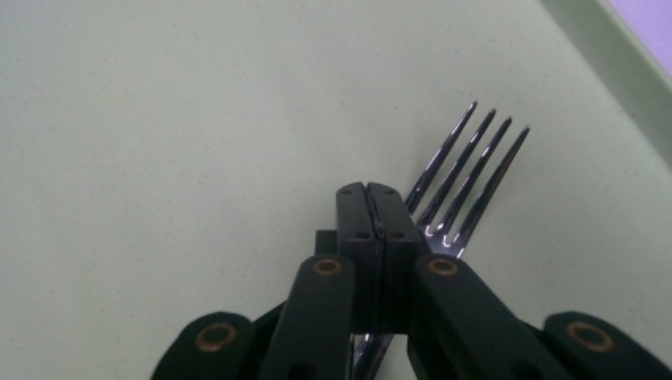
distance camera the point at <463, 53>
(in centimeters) 13 centimeters
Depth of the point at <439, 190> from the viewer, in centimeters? 12 centimeters
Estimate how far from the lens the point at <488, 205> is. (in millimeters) 120 millimeters
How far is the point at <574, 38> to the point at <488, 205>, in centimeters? 7 centimeters
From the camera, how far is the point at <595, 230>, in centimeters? 12 centimeters
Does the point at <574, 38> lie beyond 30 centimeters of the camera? nope
